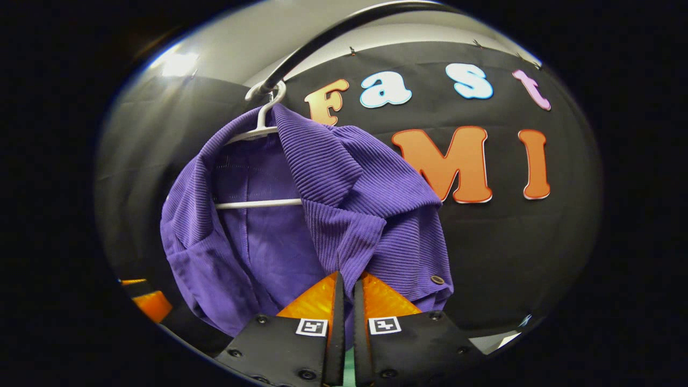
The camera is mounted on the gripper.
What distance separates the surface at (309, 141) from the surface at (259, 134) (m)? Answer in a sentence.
The direct distance between the surface at (309, 141) and the surface at (259, 134) works out to 0.087 meters.
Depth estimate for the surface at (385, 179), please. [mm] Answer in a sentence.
In camera coordinates, the surface at (385, 179) has a depth of 177 millimeters.
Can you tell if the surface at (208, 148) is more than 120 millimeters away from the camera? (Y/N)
Y
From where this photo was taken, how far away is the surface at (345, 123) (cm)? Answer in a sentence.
The distance between the lens and the surface at (345, 123) is 72.3 centimeters.
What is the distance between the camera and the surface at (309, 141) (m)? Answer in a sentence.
The camera is separated from the surface at (309, 141) by 0.157 meters.
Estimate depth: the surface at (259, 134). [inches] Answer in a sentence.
In this image, the depth of the surface at (259, 134) is roughly 7.4 inches.
